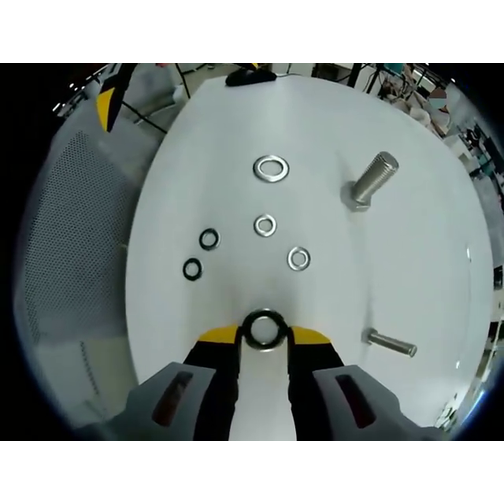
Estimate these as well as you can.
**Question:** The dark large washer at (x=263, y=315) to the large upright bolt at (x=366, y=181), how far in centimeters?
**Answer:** ~13.6 centimeters

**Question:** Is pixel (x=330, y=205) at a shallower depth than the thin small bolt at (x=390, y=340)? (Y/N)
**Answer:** N

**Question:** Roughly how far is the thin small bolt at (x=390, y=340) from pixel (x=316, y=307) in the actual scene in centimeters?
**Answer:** ~7.0 centimeters

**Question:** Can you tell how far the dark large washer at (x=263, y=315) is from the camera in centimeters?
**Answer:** ~12.2 centimeters

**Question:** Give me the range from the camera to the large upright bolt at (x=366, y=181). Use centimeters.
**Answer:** ~10.5 centimeters

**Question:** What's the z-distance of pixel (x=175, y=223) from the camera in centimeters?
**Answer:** ~14.1 centimeters

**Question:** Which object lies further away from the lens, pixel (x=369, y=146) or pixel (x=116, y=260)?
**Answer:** pixel (x=369, y=146)

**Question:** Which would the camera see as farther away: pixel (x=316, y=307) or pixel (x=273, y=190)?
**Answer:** pixel (x=273, y=190)

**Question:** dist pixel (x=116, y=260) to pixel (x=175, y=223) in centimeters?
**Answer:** ~8.7 centimeters

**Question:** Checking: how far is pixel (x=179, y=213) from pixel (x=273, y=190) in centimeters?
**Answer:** ~9.0 centimeters

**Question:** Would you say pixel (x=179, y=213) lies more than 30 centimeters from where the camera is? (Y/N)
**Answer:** N

